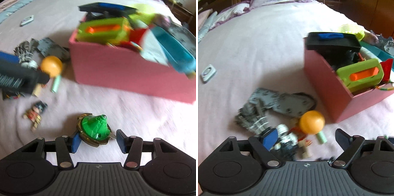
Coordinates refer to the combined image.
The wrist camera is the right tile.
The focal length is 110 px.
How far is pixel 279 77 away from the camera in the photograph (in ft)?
0.908

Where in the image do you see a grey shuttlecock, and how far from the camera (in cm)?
(251, 117), 18.6 cm

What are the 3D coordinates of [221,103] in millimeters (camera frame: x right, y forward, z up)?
(-193, 245, -12)

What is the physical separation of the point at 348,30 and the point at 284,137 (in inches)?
10.31

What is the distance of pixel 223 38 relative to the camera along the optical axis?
50.3 centimetres

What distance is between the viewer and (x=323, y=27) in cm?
44.9

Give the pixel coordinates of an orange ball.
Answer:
[312, 124]

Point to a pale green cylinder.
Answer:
(321, 138)

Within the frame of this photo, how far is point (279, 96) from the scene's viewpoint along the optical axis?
0.758 ft

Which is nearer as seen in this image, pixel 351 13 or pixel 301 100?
pixel 301 100

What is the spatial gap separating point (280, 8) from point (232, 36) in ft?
1.733

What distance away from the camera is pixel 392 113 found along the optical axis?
200 millimetres

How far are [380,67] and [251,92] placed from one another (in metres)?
0.263

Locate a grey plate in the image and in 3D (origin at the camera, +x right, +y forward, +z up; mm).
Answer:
(286,102), at (-19, 220, -9)

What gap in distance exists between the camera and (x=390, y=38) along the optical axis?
0.169m

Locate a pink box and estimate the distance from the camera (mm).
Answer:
(325, 84), 191 mm

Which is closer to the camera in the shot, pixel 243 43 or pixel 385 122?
pixel 385 122

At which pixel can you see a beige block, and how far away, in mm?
(306,150), 175 mm

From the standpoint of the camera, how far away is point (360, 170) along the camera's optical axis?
0.149 feet

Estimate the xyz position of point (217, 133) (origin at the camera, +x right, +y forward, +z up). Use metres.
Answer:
(-0.182, 0.202, -0.078)

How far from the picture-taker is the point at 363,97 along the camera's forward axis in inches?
5.57

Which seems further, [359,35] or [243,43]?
[243,43]

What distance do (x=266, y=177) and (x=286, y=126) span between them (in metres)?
0.158
